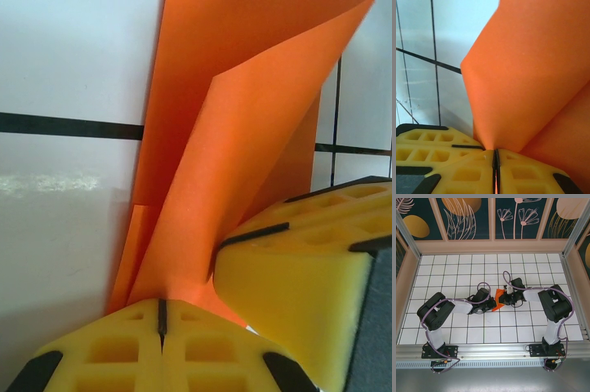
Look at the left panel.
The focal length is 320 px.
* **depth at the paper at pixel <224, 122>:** 83 millimeters
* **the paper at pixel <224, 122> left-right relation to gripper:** right
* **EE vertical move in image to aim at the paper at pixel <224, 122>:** up
